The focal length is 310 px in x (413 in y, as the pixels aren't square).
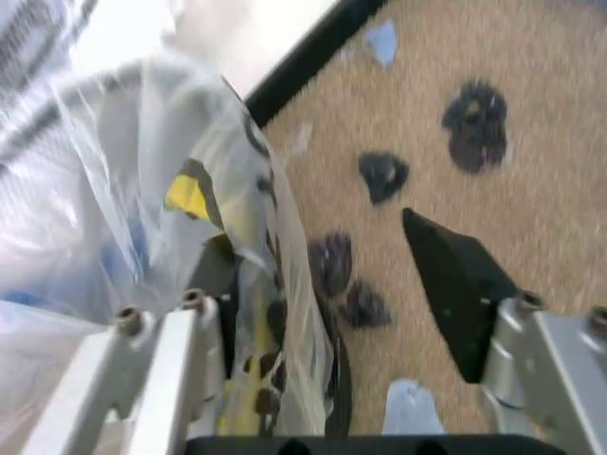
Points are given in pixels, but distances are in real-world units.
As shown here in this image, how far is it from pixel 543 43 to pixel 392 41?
0.539ft

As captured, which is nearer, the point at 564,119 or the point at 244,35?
the point at 564,119

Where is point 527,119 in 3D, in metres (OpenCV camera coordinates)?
(0.233, -0.083, 0.318)

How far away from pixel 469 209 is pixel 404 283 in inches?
3.48

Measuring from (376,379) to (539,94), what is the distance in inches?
10.99

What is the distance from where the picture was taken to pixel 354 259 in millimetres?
366

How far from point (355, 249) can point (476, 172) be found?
0.470 ft

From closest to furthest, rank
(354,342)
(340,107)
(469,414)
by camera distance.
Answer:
1. (469,414)
2. (354,342)
3. (340,107)

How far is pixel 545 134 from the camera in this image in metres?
0.309

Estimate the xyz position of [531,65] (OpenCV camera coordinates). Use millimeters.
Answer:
(244, -129, 329)

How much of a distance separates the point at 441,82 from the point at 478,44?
0.051m

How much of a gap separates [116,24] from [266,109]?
218 millimetres

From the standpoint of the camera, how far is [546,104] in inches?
12.37

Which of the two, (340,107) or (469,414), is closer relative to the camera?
(469,414)

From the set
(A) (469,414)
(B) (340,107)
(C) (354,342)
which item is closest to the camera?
(A) (469,414)

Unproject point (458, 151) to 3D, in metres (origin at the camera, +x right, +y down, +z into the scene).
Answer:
(0.173, -0.063, 0.342)

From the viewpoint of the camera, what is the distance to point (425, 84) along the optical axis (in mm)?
377

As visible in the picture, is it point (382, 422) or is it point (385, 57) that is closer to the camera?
point (382, 422)

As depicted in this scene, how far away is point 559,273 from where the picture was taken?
277 mm

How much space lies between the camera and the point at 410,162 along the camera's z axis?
1.191 ft

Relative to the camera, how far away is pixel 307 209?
41.2cm

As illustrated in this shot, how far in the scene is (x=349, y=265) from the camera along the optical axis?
0.366 m

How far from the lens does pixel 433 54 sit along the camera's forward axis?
15.01 inches
